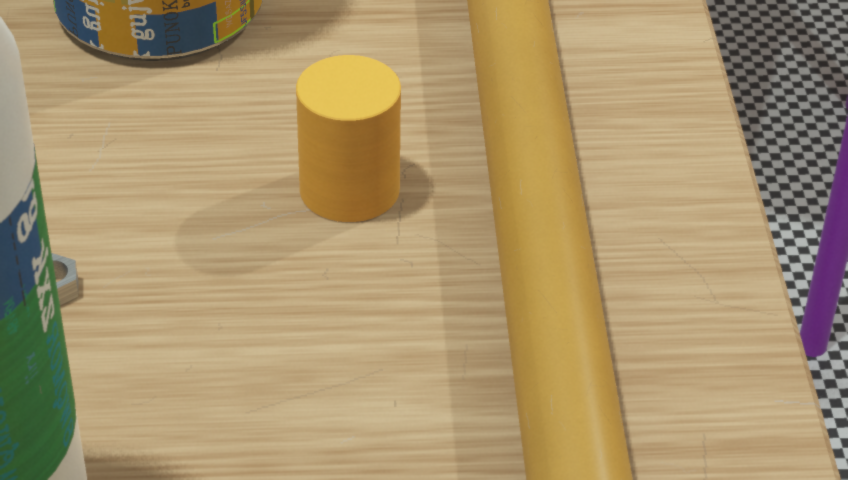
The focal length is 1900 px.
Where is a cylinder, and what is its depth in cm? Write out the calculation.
Location: (349, 137)
Edges: (348, 55), (348, 221)
Apparent size = 221 - 55 = 166 px
Actual size ≈ 4.6 cm
Depth = focal length * actual size / apparent size = 1900 * 4.6 / 166 = 52.7 cm
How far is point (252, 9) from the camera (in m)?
0.59
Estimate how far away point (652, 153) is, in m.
0.55
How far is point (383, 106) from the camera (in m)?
0.51
